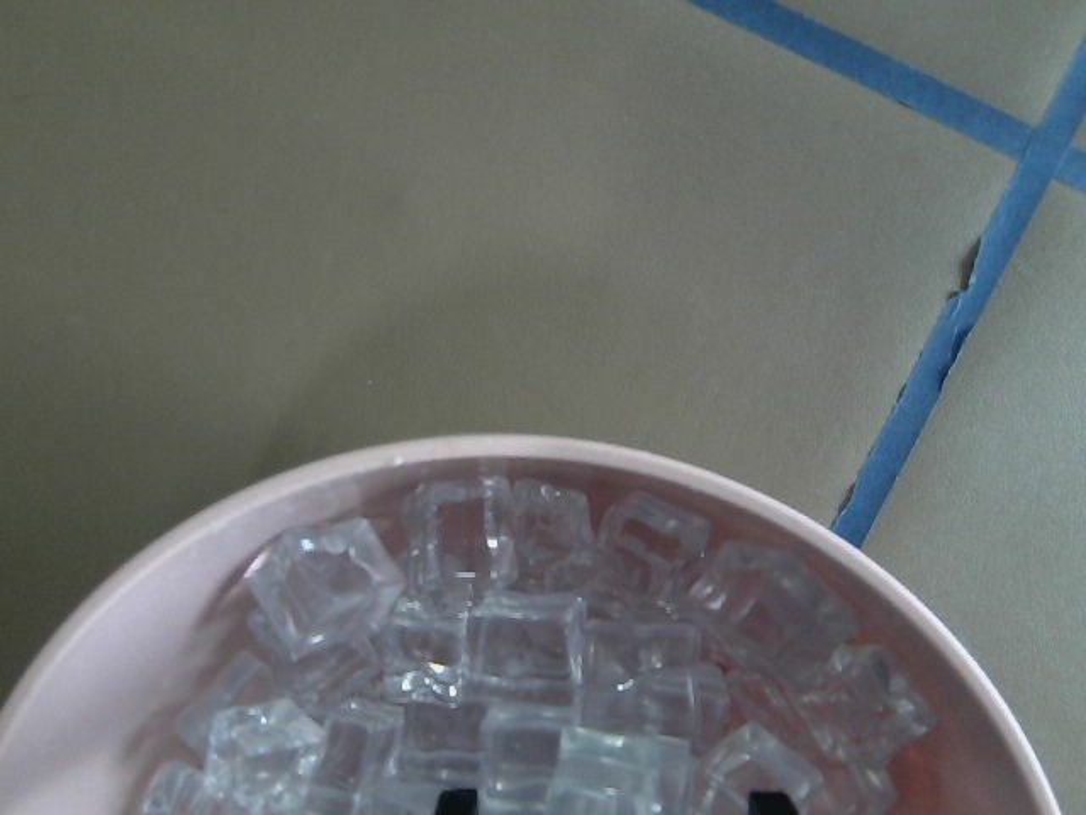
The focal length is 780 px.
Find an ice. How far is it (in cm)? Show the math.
Position in the image: (326, 584)
Endpoints: (266, 616), (383, 551)
Size in pixels = √((383 − 266)² + (616 − 551)²) = 134 px
Real size ≈ 2.9 cm
Depth = focal length × real size / size in pixels = 780 × 2.9 / 134 = 16.9 cm
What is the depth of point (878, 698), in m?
0.158
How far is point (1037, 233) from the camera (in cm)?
22.2
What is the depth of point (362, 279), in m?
0.228
